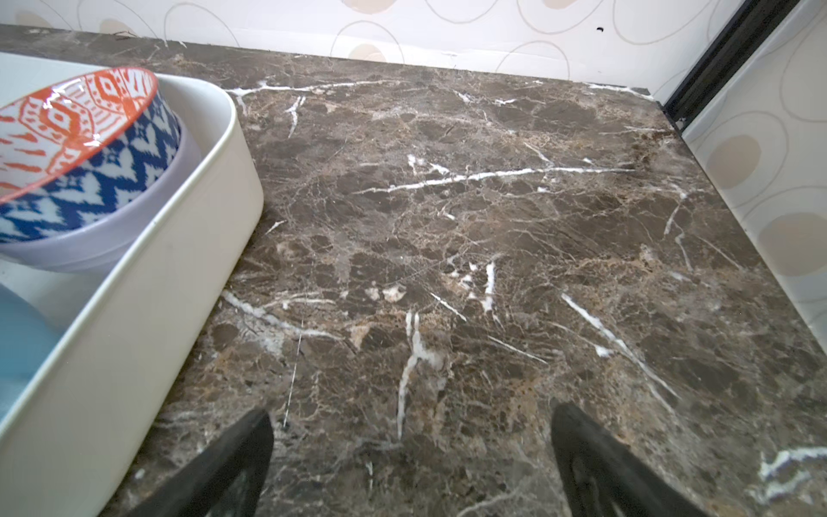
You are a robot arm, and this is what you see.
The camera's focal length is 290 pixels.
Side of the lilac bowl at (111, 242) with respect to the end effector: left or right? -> Left.
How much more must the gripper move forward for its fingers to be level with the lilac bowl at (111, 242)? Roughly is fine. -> 8 centimetres.
